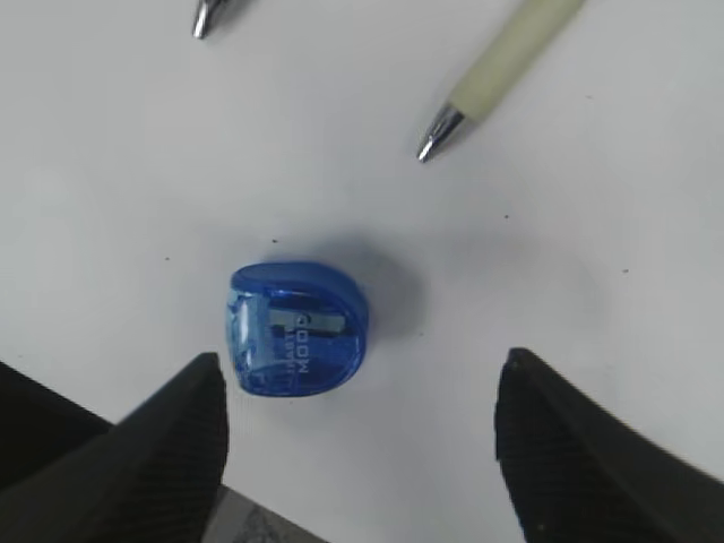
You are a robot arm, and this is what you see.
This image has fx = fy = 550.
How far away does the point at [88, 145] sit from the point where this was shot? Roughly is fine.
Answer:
approximately 6 in
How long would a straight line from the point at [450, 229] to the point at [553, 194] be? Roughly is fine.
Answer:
approximately 1 in
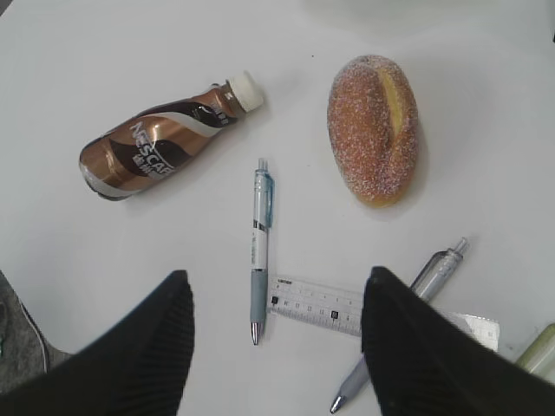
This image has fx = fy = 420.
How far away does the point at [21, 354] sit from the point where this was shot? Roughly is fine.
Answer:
approximately 54 in
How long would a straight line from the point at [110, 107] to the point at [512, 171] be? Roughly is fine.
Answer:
approximately 15 in
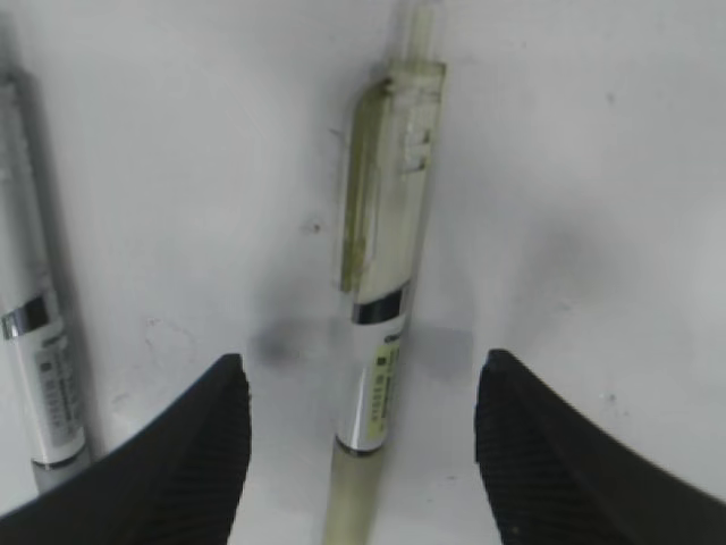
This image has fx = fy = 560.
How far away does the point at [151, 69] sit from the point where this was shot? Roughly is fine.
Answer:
approximately 4 in
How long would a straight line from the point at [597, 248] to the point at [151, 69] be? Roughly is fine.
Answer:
approximately 4 in
